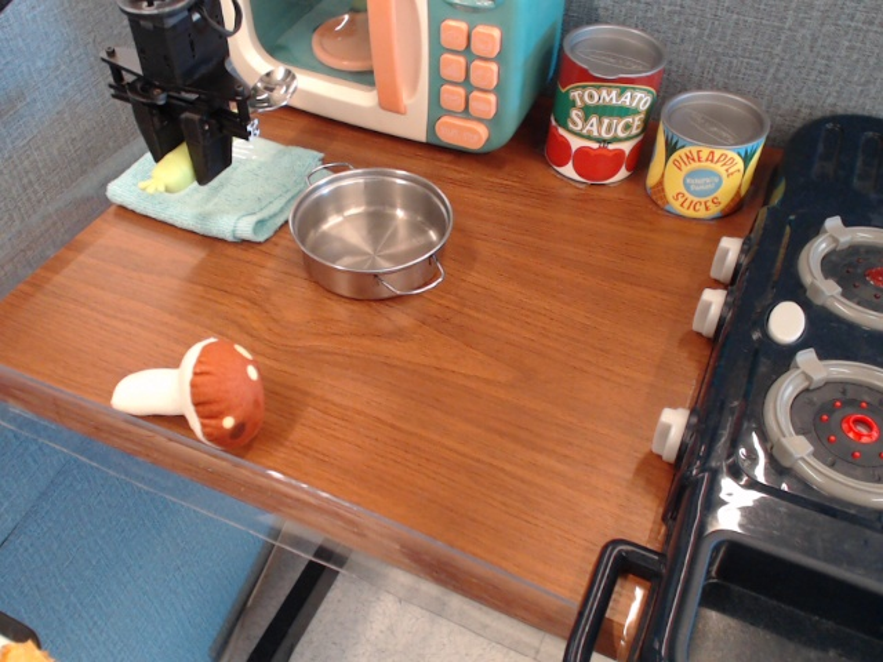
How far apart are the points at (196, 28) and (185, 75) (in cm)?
2.6
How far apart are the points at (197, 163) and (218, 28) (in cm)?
7.9
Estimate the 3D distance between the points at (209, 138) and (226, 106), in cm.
2.3
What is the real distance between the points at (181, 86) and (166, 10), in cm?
4.5
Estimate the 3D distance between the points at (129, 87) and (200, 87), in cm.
6.4
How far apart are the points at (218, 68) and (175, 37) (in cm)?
3.5
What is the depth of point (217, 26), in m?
0.485
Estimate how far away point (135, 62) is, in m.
0.492
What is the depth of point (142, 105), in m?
0.494
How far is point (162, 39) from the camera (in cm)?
45.6
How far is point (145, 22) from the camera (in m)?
0.453
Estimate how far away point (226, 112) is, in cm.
48.9
